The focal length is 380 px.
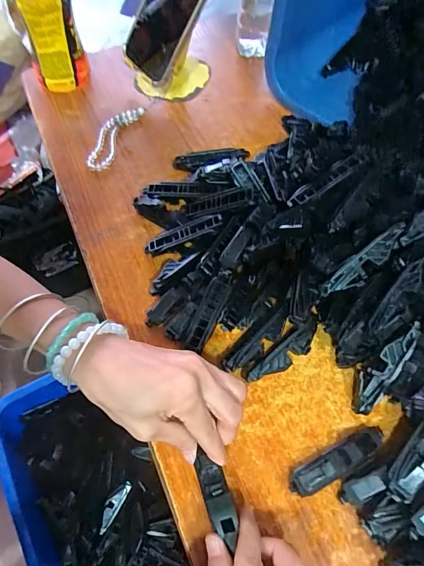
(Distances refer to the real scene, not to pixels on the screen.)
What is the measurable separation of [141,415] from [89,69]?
464 mm

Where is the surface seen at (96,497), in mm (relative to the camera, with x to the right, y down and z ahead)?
(-184, 338, 574)

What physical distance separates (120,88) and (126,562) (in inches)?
26.57

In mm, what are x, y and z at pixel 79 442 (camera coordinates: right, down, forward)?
(-225, 271, 617)

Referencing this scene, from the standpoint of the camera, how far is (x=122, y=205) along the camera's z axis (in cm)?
40.5

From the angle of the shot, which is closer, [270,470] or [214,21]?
[270,470]

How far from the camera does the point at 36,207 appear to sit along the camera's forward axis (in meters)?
0.758

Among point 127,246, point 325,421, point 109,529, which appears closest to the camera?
point 325,421

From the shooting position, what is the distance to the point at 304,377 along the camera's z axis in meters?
0.331

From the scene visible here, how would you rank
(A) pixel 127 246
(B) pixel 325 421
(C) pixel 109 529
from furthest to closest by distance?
(C) pixel 109 529
(A) pixel 127 246
(B) pixel 325 421

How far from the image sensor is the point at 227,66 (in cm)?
52.8

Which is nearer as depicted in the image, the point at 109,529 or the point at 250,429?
the point at 250,429

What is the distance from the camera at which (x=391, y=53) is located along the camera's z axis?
0.501 meters

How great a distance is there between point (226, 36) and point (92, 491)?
27.92 inches

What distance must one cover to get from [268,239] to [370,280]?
0.088 metres

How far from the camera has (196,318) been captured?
0.329 meters

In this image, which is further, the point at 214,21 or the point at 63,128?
the point at 214,21

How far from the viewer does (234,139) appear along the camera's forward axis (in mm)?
462

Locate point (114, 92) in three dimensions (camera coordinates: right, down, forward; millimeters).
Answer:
(-127, -244, 489)

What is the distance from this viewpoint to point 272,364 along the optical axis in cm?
31.8

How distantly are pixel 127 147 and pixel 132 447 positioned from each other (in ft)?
1.551

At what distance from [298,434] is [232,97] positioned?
0.397 metres

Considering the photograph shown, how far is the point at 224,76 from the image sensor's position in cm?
51.5
